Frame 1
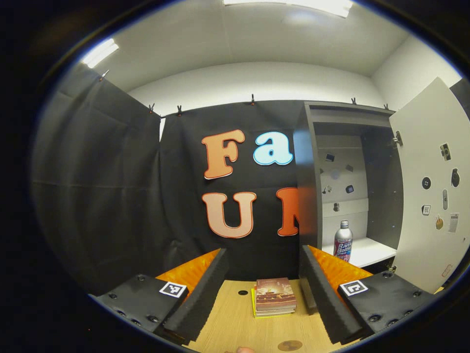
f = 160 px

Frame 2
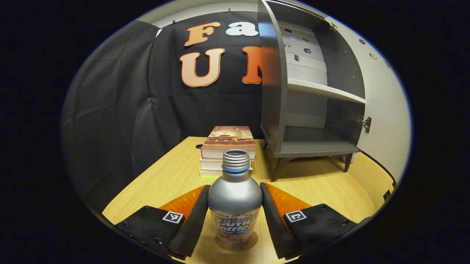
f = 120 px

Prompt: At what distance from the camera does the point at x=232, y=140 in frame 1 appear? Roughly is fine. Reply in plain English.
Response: In camera coordinates, the point at x=232, y=140 in frame 1 has a depth of 38 inches.

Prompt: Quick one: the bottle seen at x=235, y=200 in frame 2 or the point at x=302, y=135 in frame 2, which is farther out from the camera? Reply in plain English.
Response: Of the point at x=302, y=135 in frame 2 and the bottle seen at x=235, y=200 in frame 2, the more distant from the viewpoint is the point at x=302, y=135 in frame 2.

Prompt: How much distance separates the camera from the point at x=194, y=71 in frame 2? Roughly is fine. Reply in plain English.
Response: Measured from the camera, the point at x=194, y=71 in frame 2 is 25 inches away.

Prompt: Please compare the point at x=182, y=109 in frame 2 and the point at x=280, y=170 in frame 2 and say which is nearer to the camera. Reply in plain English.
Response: Looking at the point at x=182, y=109 in frame 2 and the point at x=280, y=170 in frame 2, what sits nearer the lens is the point at x=280, y=170 in frame 2.

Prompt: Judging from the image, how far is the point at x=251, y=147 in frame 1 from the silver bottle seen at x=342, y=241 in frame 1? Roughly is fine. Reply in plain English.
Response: The real-world distance between the point at x=251, y=147 in frame 1 and the silver bottle seen at x=342, y=241 in frame 1 is approximately 29 inches.

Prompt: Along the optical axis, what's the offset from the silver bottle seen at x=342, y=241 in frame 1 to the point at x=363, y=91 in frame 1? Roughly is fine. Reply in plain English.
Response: The range offset of the point at x=363, y=91 in frame 1 beyond the silver bottle seen at x=342, y=241 in frame 1 is 28 inches.

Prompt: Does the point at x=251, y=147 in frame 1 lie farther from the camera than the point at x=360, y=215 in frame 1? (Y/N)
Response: Y.

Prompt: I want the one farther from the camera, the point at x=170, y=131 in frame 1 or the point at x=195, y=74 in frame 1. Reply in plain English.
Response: Seen from the camera, of the point at x=170, y=131 in frame 1 and the point at x=195, y=74 in frame 1 the further one is the point at x=195, y=74 in frame 1.

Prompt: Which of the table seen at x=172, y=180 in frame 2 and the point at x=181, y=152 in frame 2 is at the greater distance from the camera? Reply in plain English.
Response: Of the table seen at x=172, y=180 in frame 2 and the point at x=181, y=152 in frame 2, the one sitting further away is the point at x=181, y=152 in frame 2.

